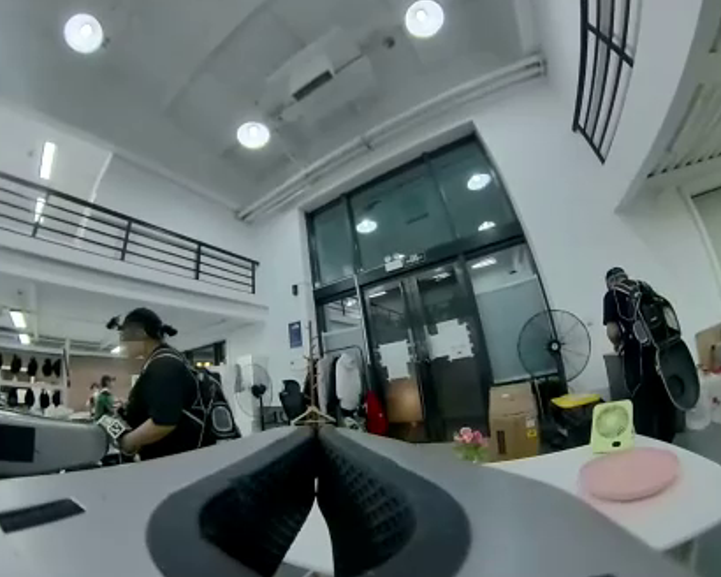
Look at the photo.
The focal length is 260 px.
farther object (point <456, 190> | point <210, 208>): point <210, 208>
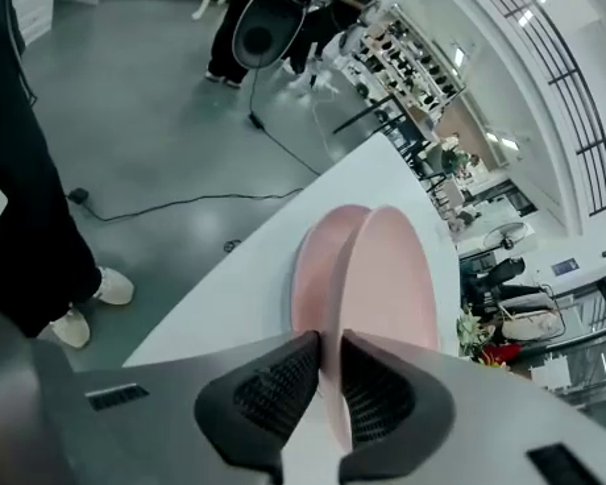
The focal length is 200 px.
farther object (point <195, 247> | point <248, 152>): point <248, 152>
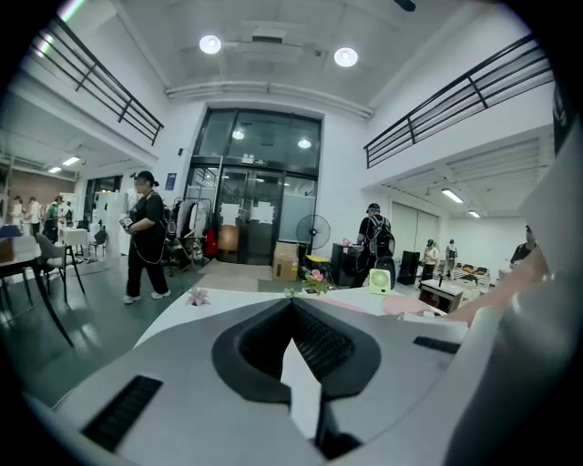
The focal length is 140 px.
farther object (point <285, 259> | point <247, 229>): point <247, 229>
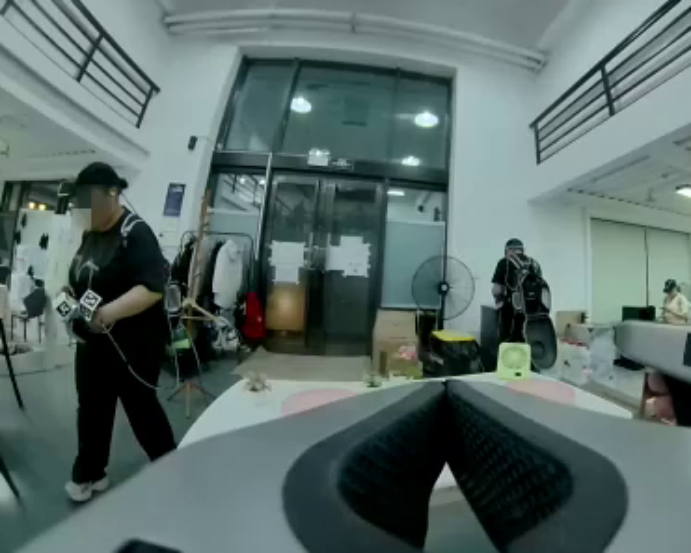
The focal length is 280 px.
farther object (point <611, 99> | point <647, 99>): point <611, 99>
